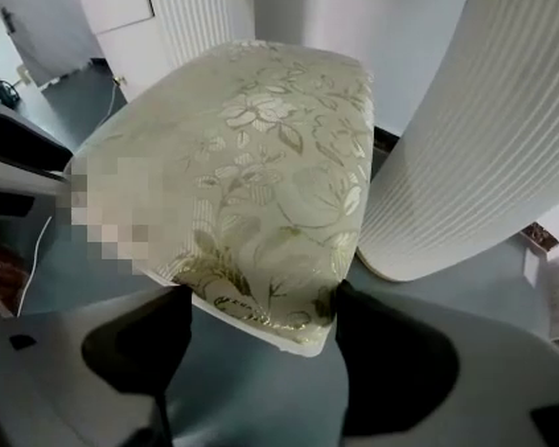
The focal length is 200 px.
Identify whichever of the spot at pixel <197, 263> and the spot at pixel <173, 54> lies farther from the camera.
A. the spot at pixel <173, 54>
B. the spot at pixel <197, 263>
A.
How much more remote from the camera is the spot at pixel <426, 124> than the spot at pixel <164, 258>?
A. 5.7 in
B. 9.9 in
A.
What is the distance between the camera and the spot at pixel <321, 12>?
A. 10.0 in
B. 15.7 in
C. 24.8 in
D. 39.3 in
B.
How far away does the spot at pixel <205, 247> sit from the point where this was shot?
A. 3.5 in
B. 4.9 in
C. 2.5 in
A.
